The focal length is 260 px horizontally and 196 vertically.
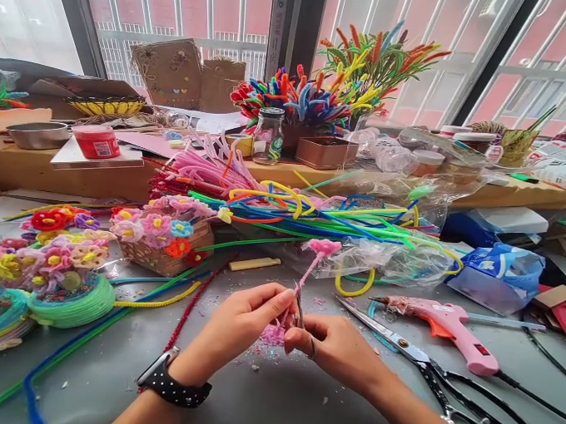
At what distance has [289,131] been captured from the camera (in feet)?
1.912

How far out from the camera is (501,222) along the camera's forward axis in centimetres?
57.4

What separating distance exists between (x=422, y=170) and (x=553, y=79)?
42.21 inches

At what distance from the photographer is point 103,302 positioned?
0.909ft

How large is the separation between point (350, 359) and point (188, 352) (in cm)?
13.0

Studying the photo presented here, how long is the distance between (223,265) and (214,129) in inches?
21.91

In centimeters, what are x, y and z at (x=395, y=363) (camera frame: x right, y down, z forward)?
(12.3, 22.4, 29.3)

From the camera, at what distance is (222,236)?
0.493m

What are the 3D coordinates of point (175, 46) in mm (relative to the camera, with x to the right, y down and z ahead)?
(-365, -735, 886)

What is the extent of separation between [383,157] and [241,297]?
45.9 centimetres

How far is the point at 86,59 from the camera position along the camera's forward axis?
0.860 meters

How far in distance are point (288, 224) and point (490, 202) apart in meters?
0.488

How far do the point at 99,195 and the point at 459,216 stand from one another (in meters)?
0.813

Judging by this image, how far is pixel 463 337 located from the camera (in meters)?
0.321

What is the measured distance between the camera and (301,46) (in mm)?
889

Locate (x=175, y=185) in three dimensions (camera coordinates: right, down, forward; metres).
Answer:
(-0.171, -0.055, 0.406)

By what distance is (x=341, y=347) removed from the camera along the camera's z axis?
21.9 centimetres

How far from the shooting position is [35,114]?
52.0 cm
